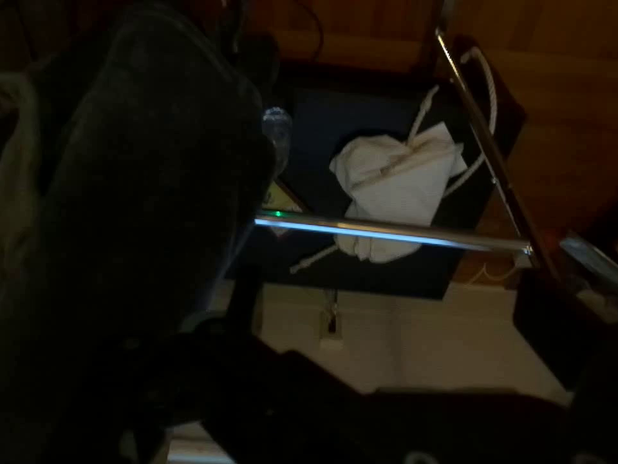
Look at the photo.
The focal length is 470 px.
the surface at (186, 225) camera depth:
27 centimeters
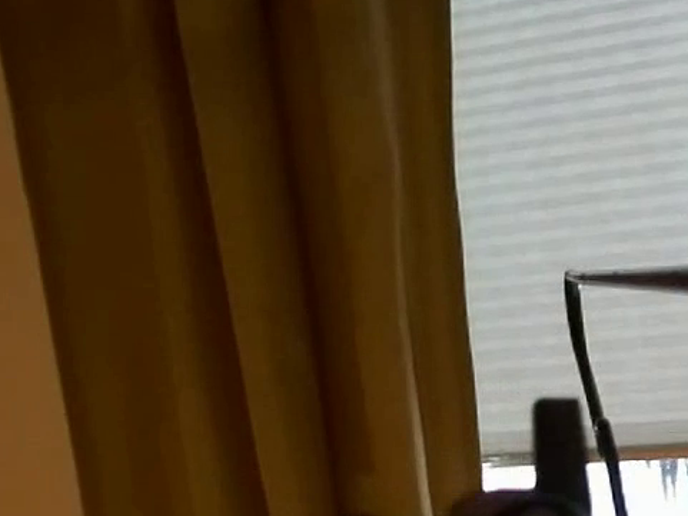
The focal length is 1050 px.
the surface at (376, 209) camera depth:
114 centimeters
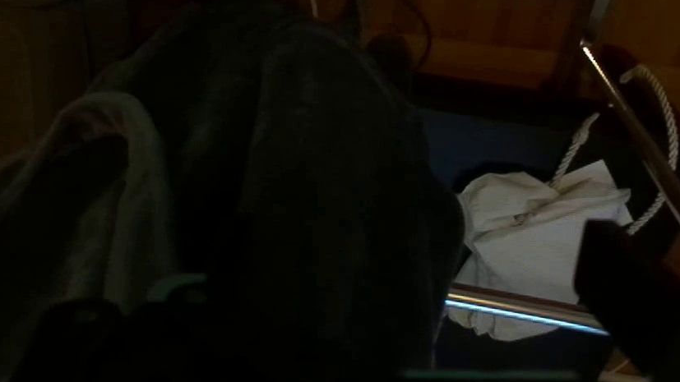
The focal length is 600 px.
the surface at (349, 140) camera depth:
29 centimeters
